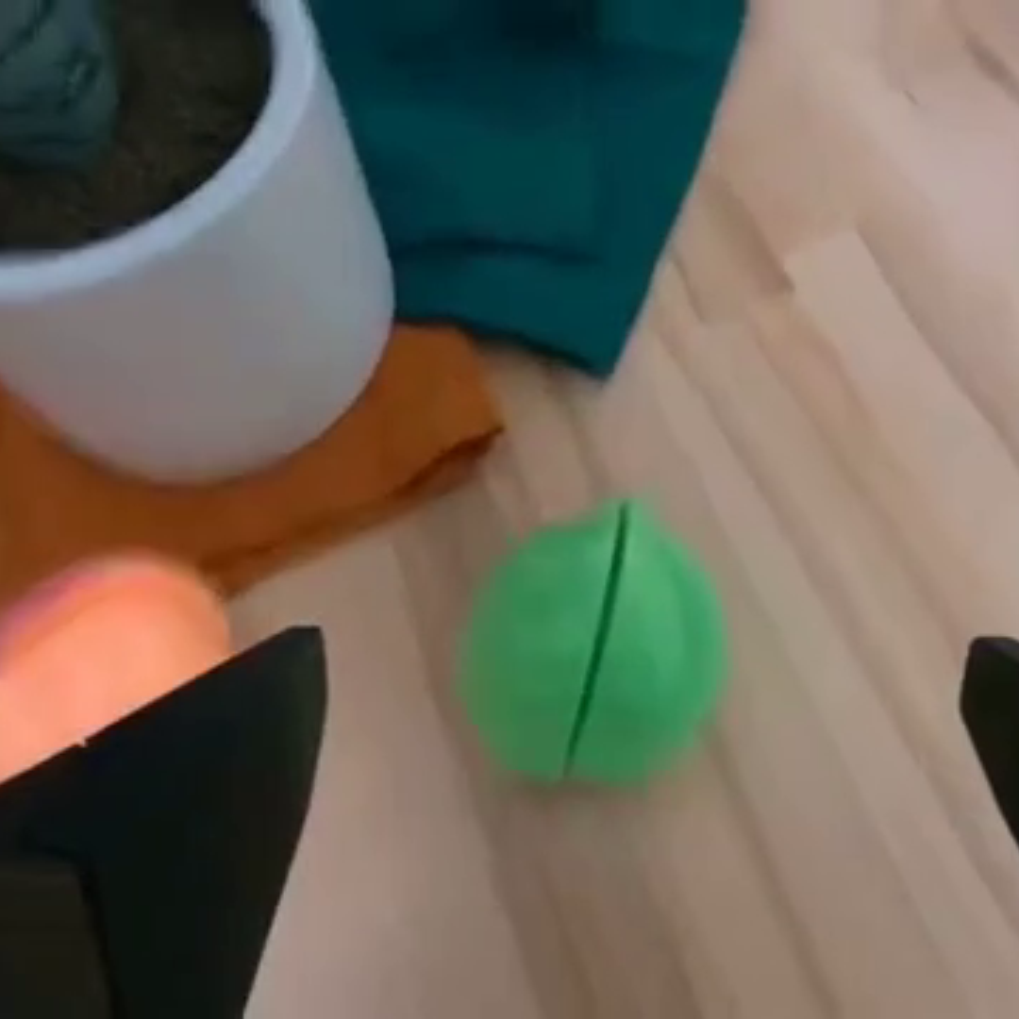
1. Which of the orange-pink toy fruit at (77, 666) or the green ball-shaped toy fruit at (593, 643) does not have the other one to its left, from the camera's view? Answer in JSON.
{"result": "the orange-pink toy fruit"}
2. Splitting the image with a vertical line between the green ball-shaped toy fruit at (593, 643) and the orange-pink toy fruit at (77, 666), is the green ball-shaped toy fruit at (593, 643) in the right or left part? Answer in JSON.
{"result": "right"}
